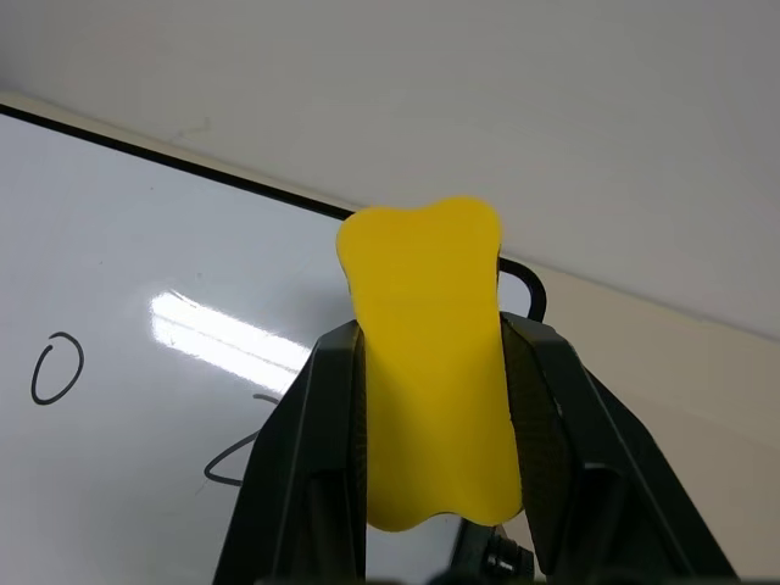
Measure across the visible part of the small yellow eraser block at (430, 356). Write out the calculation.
Real span ≈ 6.3 cm
Endpoints: (416, 208), (446, 513)
Apparent span = √((446 − 416)² + (513 − 208)²) = 306 px
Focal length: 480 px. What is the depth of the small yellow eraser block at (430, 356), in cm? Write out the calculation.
Depth = focal length × real span / apparent span = 480 × 6.3 / 306 = 9.9 cm
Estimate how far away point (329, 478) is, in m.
0.06
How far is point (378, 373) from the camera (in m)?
0.10
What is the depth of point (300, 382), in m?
0.08
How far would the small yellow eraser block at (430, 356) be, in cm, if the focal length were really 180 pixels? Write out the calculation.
Depth = focal length × real span / apparent span = 180 × 6.3 / 306 = 3.7 cm
